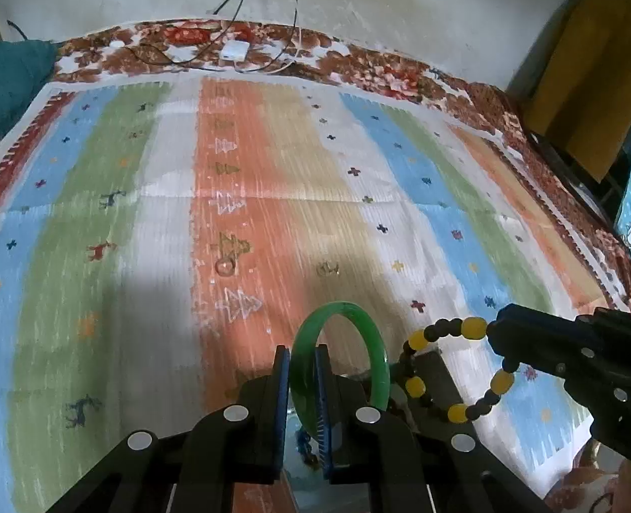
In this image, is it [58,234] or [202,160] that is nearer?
[58,234]

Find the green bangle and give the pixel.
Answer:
(346, 346)

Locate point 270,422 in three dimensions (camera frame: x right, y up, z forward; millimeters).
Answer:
(-12, -45, 75)

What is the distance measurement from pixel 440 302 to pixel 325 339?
0.509 feet

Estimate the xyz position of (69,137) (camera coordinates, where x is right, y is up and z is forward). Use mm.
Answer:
(-399, 209, 362)

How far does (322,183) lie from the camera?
425 mm

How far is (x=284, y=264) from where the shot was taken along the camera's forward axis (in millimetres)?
317

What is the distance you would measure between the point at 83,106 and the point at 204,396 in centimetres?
58.6

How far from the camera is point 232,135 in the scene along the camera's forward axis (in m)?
0.451

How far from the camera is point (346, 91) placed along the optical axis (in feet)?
2.313

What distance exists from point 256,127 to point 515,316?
47.6cm

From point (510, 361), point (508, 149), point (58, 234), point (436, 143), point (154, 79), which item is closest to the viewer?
point (510, 361)

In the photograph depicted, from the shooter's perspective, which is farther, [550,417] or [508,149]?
[508,149]

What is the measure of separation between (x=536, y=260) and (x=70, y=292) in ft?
2.334

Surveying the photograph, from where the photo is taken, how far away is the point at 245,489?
0.172m

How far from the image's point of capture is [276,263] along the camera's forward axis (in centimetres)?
31.5

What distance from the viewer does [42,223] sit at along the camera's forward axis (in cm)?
25.7

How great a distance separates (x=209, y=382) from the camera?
0.218 meters
